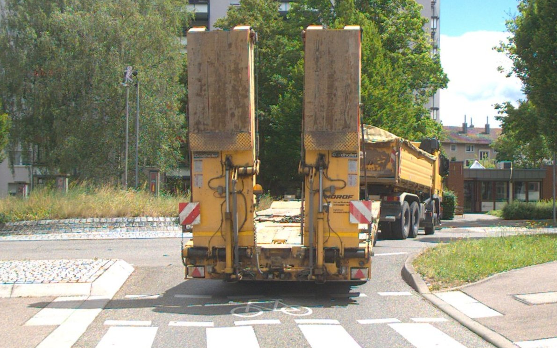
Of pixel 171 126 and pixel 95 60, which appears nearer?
pixel 95 60

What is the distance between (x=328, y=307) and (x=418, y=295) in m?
1.69

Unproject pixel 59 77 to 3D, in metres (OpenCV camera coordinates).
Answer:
(-12.88, -5.43, 45.37)

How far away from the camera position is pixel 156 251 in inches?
677

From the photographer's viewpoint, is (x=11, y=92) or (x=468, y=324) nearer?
(x=468, y=324)

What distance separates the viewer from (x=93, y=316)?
874 centimetres

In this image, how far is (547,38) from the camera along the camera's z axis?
72.0 ft

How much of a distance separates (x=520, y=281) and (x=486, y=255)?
251cm

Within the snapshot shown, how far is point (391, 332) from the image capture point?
26.3 feet

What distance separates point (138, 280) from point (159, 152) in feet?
116

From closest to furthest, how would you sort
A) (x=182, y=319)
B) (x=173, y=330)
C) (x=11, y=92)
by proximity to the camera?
(x=173, y=330)
(x=182, y=319)
(x=11, y=92)

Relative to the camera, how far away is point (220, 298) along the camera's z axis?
10178mm

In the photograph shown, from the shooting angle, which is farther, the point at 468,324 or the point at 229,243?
the point at 229,243

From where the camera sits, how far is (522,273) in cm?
1151

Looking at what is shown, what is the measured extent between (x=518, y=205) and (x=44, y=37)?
1295 inches

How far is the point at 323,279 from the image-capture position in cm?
962

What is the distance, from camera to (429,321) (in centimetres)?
854

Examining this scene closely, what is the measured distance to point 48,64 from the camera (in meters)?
45.9

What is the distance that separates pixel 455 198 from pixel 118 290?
3961 cm

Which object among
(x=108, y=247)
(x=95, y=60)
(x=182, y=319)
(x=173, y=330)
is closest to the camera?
(x=173, y=330)

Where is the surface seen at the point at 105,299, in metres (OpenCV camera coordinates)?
(-2.24, 1.56, 9.91)

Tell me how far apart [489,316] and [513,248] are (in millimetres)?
7165

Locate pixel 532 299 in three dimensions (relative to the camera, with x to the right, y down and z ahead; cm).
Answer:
(326, 153, 948)
